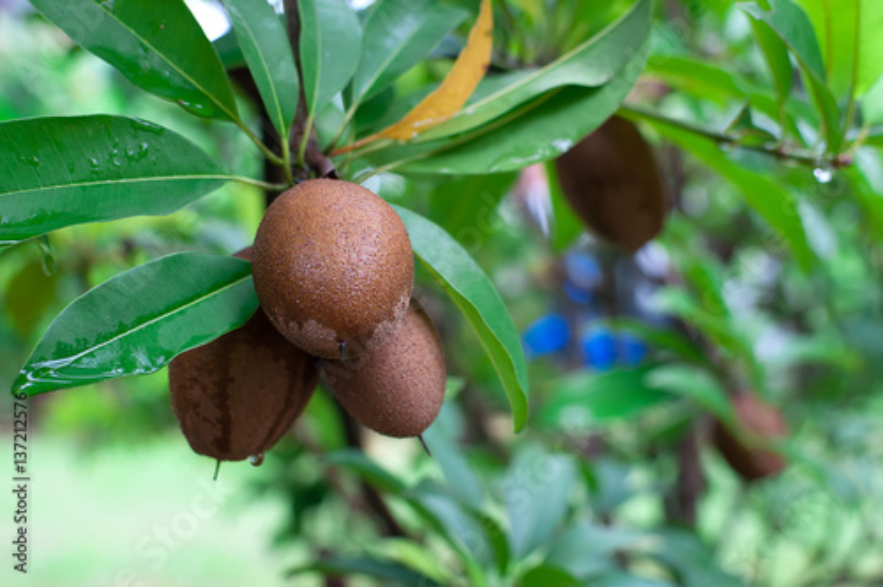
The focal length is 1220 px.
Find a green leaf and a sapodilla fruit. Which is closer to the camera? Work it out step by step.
Green leaf: pixel (525, 129), depth ≈ 46.6 cm
Sapodilla fruit: pixel (241, 389), depth ≈ 40.7 cm
Compare the depths: 40.7 < 46.6
Closer to the camera: sapodilla fruit
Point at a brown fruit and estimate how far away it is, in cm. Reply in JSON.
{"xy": [332, 267], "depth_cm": 37.9}
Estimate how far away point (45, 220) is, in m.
0.38
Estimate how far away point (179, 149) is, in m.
0.41
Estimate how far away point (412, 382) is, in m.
0.41
